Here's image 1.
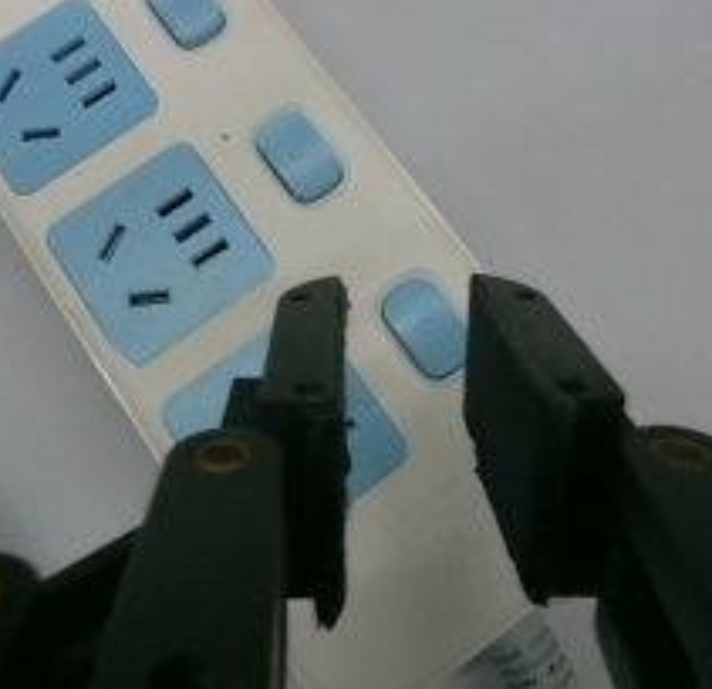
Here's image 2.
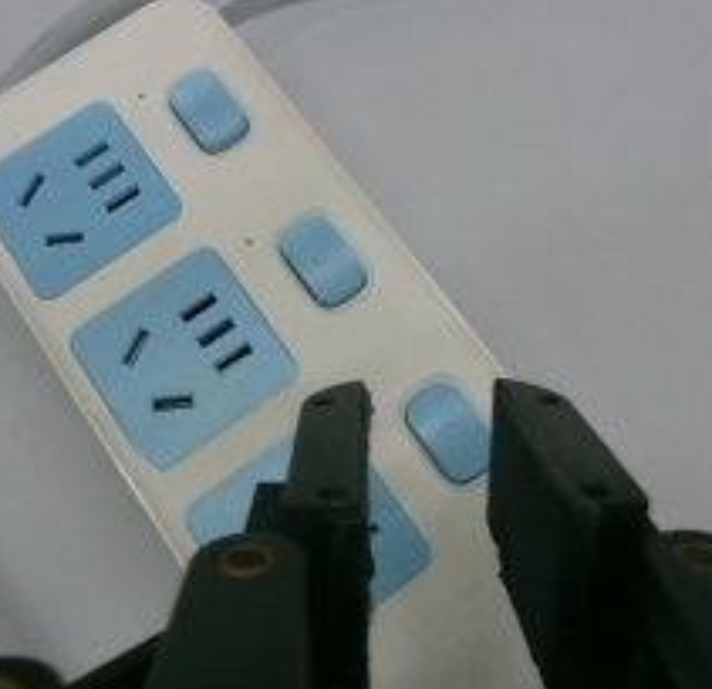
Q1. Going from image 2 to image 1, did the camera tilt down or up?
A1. down

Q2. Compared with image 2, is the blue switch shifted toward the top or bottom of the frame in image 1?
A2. top

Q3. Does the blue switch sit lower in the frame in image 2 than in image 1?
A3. yes

